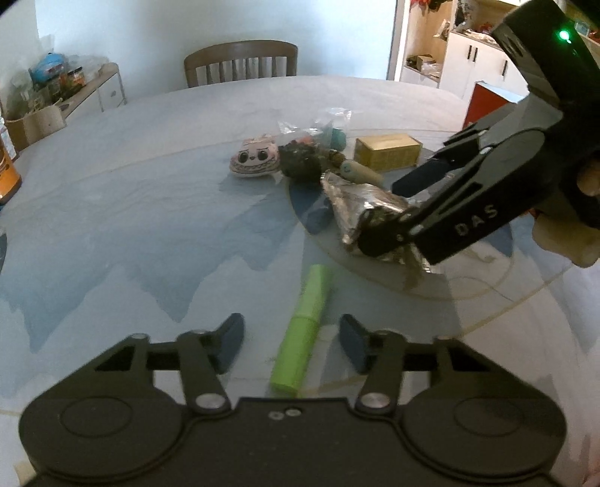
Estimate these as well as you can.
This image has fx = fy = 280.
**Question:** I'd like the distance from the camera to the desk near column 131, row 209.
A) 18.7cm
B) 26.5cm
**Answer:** A

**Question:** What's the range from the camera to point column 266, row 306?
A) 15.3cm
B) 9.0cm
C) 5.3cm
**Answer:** A

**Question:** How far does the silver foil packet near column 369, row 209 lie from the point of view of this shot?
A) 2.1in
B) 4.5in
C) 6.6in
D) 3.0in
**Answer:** C

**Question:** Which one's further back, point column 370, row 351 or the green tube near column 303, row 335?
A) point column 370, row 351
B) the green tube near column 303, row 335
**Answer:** B

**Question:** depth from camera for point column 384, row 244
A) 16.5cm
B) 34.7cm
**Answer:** A

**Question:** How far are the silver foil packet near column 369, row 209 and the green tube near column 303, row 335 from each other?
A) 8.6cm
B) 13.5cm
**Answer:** A

